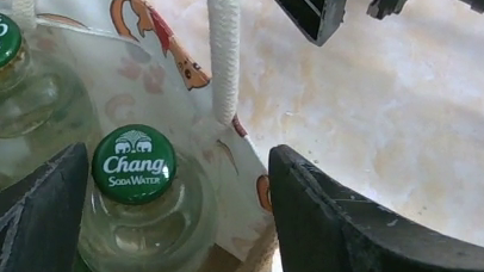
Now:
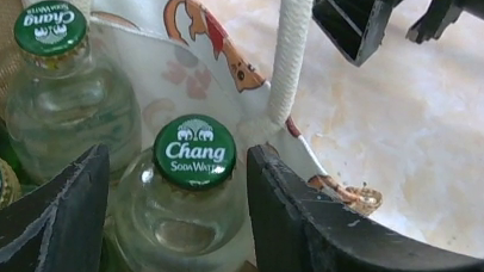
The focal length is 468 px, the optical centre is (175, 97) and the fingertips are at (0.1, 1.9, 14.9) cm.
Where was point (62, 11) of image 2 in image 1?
out of view
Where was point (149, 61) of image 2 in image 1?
[103, 58]
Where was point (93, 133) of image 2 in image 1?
[51, 137]
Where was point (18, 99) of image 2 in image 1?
out of view
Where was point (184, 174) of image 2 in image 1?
[122, 189]
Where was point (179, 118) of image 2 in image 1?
[120, 129]
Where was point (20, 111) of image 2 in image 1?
out of view
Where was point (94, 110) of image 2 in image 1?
[49, 113]
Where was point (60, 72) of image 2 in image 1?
[2, 84]
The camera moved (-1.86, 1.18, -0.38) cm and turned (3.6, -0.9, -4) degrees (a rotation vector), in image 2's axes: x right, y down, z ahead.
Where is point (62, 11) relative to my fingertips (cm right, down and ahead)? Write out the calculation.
Same point in image 1: out of view, so can't triangulate
Estimated depth: about 17.4 cm
Right of the camera = (x - centre x) * depth / focal length = (62 - 175) * 17.4 / 468 = -4.2 cm
Down from the camera = (y - centre y) * depth / focal length = (11 - 97) * 17.4 / 468 = -3.2 cm
Offset = (right, down, depth) - fingertips = (-4.2, -3.2, 17.4) - (0.1, 1.9, 14.9) = (-4.3, -5.1, 2.5) cm
Between the fingers? no
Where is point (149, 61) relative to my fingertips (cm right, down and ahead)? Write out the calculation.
Same point in image 1: (103, 58)
Lens distortion: small
Without the rotation = (103, 58) rotated by (-3.6, 0.9, 4) degrees = (113, 83)
Disparity in x = 113 - 149 = -36 px
Pixels from centre = 113 - 175 = -62 px
Depth = (focal length * move right - pixels from centre * move ahead) / disparity = (468 * (-1.86) - (-62) * (-0.38)) / (-36) = (-870.48 - 23.56) / (-36) = -894.04 / (-36) = 24.8 cm
Right of the camera = (x - centre x) * depth / focal length = (149 - 175) * 24.8 / 468 = -1.4 cm
Down from the camera = (y - centre y) * depth / focal length = (61 - 97) * 24.8 / 468 = -1.9 cm
Offset = (right, down, depth) - fingertips = (-1.4, -1.9, 24.8) - (0.1, 1.9, 14.9) = (-1.5, -3.8, 9.9) cm
Between the fingers? no
